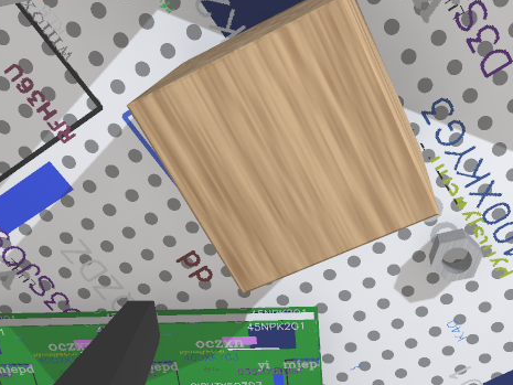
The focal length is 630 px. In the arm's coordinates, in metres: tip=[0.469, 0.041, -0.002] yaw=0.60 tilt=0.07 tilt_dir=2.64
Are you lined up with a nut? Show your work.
Nut: at (459, 267)
Spot straight below the gripper: (351, 192)
Error right in the image ≈ 0.040 m
Error up in the image ≈ -0.027 m
Image right, in the arm's axes = (cos(yaw), sin(yaw)) = (cos(0.60), sin(0.60)) = (0.825, 0.565)
Image up, in the arm's axes = (-sin(yaw), cos(yaw)) = (-0.565, 0.825)
Move = error right × image right + error up × image up = 0.040 × (0.825, 0.565) + (-0.027) × (-0.565, 0.825) = (0.048, 0.000) m
Target = tip + move = (0.469, 0.041) + (0.048, 0.000) = (0.517, 0.041) m
Distance to move = √(0.048² + 0.000²) = 0.048 m
Lined up (within 0.02 m)? 0.048 ≥ 0.02, so no
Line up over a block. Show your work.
Block: at (289, 141)
Spot straight below the gripper: (351, 192)
Error right in the image ≈ -0.015 m
Error up in the image ≈ 0.036 m
Image right, in the arm's axes = (cos(yaw), sin(yaw)) = (cos(0.60), sin(0.60)) = (0.825, 0.565)
Image up, in the arm's axes = (-sin(yaw), cos(yaw)) = (-0.565, 0.825)
Move = error right × image right + error up × image up = -0.015 × (0.825, 0.565) + 0.036 × (-0.565, 0.825) = (-0.033, 0.021) m
Target = tip + move = (0.469, 0.041) + (-0.033, 0.021) = (0.436, 0.062) m
Distance to move = √((-0.033)² + 0.021²) = 0.039 m
Already lined up (within 0.02 m)? 0.039 ≥ 0.02, so no
